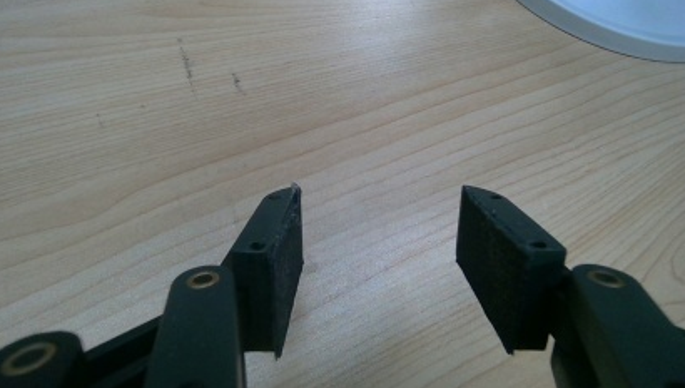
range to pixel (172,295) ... 0.064 m.
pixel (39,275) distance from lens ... 0.131 m.
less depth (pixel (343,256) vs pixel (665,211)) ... Pixel (343,256).
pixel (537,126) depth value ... 0.189 m.
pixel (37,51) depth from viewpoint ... 0.179 m.
